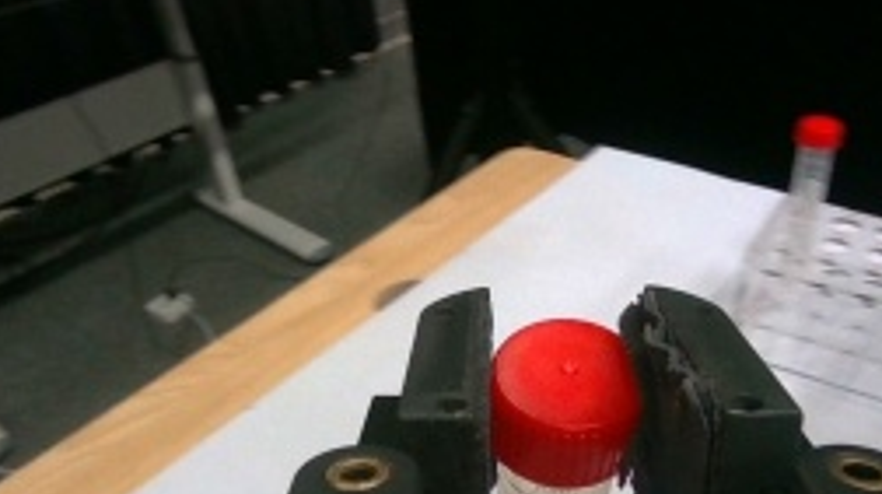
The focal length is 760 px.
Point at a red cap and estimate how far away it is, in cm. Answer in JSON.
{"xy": [568, 404], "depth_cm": 8.7}
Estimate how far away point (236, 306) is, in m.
1.576
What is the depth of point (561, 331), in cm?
9.6
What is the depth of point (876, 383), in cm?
41.8
